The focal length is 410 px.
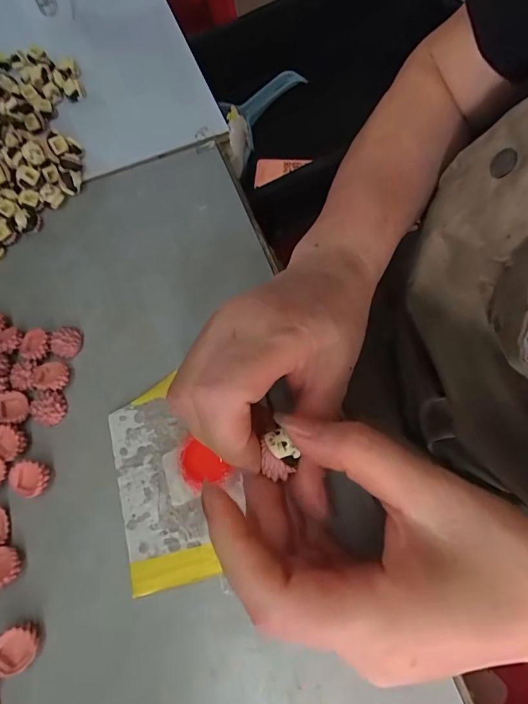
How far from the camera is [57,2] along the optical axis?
0.354m

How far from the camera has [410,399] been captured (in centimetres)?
37.3

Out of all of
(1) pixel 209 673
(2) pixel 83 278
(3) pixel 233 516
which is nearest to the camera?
(3) pixel 233 516

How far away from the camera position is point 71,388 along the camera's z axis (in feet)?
0.785

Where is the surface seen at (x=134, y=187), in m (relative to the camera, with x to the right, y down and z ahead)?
(-0.097, -0.124, 0.296)

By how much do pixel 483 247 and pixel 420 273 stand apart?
0.155 ft

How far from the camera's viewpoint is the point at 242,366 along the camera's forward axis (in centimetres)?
15.1

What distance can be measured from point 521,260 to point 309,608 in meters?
0.192

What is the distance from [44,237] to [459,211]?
0.270 m

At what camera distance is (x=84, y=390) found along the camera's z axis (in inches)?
9.42

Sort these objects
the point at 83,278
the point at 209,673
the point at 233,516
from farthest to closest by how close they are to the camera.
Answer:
the point at 83,278, the point at 209,673, the point at 233,516

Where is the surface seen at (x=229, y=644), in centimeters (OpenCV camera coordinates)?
(-1.7, 13.4, 19.6)

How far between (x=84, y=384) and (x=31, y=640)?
0.412 ft

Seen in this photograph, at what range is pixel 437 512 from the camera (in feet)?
0.509

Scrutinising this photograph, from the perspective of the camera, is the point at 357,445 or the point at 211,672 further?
the point at 211,672

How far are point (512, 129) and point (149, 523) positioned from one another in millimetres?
261

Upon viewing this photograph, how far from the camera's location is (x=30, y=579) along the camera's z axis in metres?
0.204

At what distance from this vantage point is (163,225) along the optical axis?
0.285 meters

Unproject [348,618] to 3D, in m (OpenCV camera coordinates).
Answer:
(0.024, 0.079, 0.130)

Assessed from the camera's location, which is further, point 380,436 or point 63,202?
point 63,202

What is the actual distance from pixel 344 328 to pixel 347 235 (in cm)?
6.9

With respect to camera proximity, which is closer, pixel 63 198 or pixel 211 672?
pixel 211 672

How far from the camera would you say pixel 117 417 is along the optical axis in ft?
0.755
